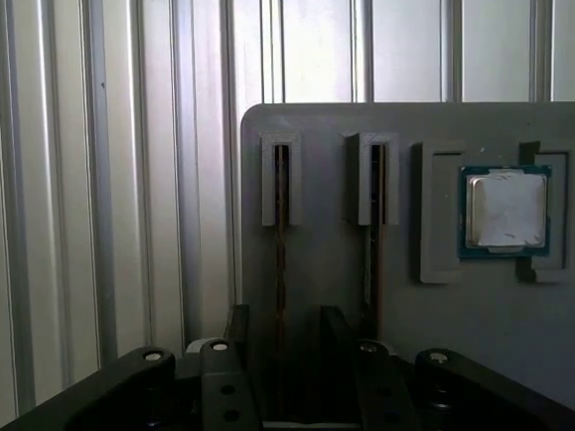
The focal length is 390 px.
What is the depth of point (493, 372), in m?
0.10
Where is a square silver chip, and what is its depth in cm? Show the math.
Location: (505, 198)
Edge pixels: (467, 209), (546, 209)
Size in the image = 546 - 467 = 79 px
Actual size ~ 3.2 cm
Distance from the camera = focal length * actual size / size in the image = 390 * 3.2 / 79 = 15.8 cm
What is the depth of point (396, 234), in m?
0.17
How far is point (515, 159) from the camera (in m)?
0.17
